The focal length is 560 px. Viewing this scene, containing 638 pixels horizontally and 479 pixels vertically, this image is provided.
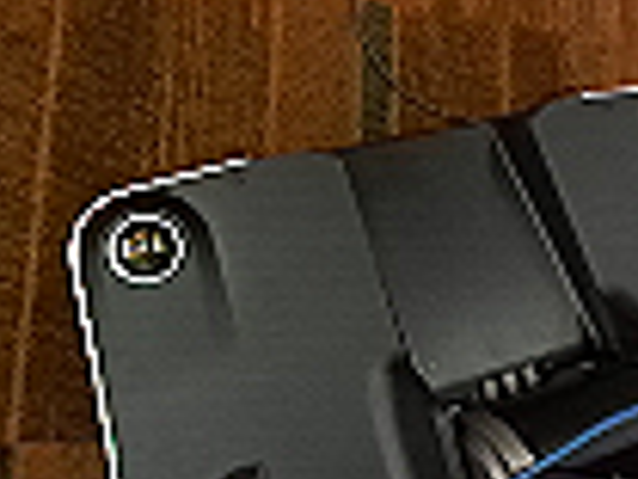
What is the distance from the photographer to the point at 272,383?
41.4 cm

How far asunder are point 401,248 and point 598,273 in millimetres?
176

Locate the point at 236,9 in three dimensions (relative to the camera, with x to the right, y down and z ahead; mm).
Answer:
(-107, -301, 742)

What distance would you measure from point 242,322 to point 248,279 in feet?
0.110

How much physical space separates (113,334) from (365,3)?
62.1cm

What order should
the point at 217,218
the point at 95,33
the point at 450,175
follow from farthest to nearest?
the point at 95,33 → the point at 450,175 → the point at 217,218

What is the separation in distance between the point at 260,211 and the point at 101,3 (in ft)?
1.375

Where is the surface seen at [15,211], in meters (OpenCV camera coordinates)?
(-0.350, -0.032, 0.665)

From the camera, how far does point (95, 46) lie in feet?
2.313

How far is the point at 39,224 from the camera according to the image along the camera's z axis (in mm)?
668

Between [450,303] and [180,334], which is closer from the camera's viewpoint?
[180,334]

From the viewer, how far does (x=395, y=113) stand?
0.812 m

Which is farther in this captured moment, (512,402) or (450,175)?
(450,175)

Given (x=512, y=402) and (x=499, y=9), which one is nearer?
(x=512, y=402)

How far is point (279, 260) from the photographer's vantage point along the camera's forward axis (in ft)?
1.449

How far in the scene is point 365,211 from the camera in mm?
506

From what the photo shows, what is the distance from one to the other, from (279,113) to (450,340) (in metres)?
0.421

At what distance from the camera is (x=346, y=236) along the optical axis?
17.90 inches

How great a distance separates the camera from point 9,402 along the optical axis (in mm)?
651

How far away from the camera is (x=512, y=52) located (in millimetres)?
829

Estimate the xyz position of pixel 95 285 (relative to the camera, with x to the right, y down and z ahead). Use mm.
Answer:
(-162, 34, 414)

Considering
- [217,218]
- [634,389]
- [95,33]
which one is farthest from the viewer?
[95,33]

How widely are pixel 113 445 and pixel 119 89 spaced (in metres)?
0.469
